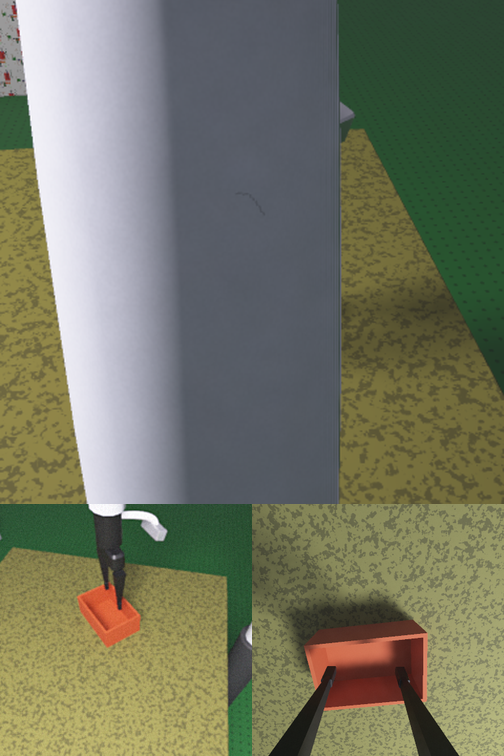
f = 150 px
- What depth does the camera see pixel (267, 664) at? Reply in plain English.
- I'd say 247 millimeters.
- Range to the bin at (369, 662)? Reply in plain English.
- Close to 254 millimeters.
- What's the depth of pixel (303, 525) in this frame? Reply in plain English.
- Pixel (303, 525) sits about 189 millimeters away.
